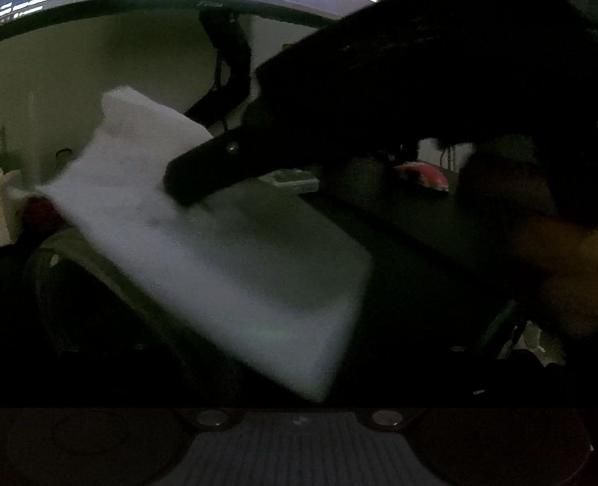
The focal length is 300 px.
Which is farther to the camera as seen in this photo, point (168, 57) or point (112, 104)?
point (168, 57)

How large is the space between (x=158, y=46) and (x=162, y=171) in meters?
0.536

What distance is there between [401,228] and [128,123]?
0.292 metres

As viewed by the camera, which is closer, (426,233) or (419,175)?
(426,233)

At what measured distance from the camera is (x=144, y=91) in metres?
0.473

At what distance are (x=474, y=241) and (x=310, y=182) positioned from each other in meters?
0.235

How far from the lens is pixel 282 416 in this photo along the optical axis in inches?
2.33

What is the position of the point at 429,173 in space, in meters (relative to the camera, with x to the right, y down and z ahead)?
(0.239, -0.130, 0.498)

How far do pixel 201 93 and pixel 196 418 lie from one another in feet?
2.072

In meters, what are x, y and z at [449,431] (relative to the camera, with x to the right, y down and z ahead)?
(0.034, 0.041, 0.049)

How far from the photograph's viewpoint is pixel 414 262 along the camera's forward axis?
0.866 ft

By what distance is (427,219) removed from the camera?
1.196ft

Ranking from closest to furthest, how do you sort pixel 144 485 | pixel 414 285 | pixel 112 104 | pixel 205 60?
pixel 144 485, pixel 112 104, pixel 414 285, pixel 205 60

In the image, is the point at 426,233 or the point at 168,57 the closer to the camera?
the point at 426,233

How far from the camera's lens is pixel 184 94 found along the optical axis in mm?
523

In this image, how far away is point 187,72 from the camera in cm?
50.3

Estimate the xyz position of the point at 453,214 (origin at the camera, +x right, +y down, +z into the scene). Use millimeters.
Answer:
(227, -45, 393)

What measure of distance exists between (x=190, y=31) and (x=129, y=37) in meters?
0.126

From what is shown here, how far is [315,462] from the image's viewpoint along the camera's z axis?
1.73 inches

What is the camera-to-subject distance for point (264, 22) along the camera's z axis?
0.531m

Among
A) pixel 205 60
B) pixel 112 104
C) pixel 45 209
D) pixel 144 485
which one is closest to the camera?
pixel 144 485

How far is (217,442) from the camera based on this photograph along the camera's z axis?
4.9 centimetres
